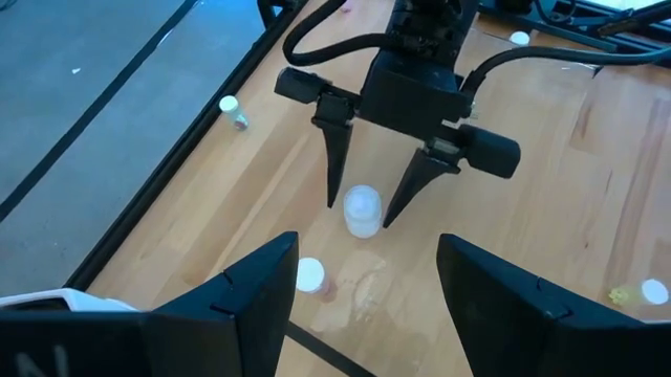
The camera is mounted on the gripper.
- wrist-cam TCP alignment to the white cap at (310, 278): Left: 3.2 cm, down: 9.7 cm.
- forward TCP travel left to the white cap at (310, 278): 12.7 cm.
